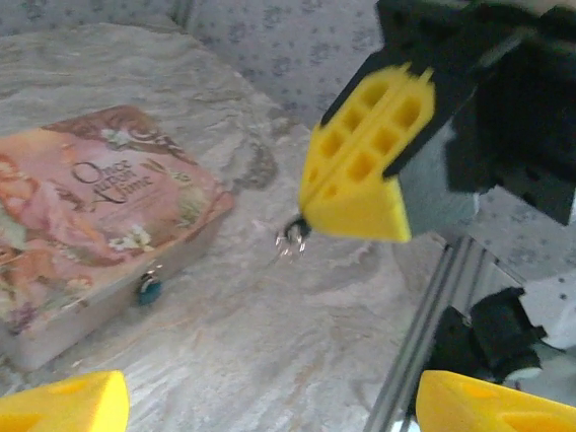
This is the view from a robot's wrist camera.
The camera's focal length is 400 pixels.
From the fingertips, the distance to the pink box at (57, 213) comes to 31.0 centimeters.
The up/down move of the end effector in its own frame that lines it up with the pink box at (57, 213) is 5.0 centimeters down.
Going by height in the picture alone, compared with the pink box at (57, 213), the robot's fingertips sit lower.
